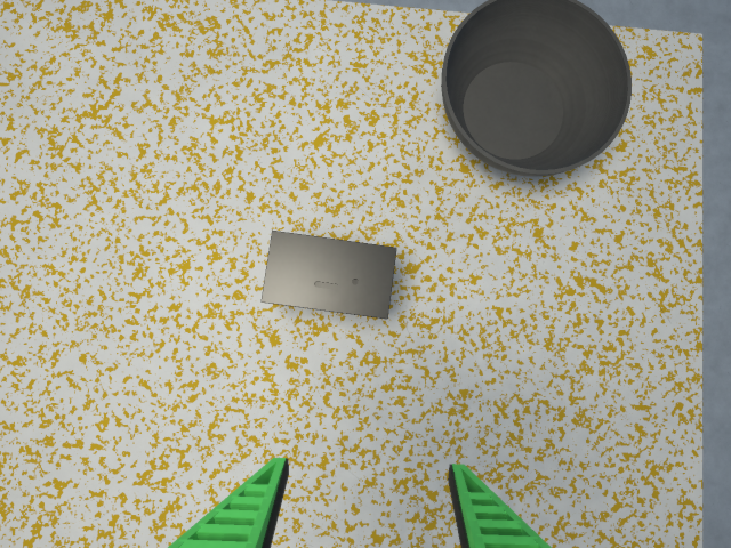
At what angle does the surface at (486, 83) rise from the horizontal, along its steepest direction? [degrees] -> 0°
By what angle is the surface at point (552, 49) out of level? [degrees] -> 54°
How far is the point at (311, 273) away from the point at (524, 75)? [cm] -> 27cm
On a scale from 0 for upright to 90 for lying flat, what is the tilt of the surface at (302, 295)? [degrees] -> 90°
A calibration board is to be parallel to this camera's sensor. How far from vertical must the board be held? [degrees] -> 85°
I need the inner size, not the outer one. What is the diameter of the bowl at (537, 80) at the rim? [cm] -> 15cm
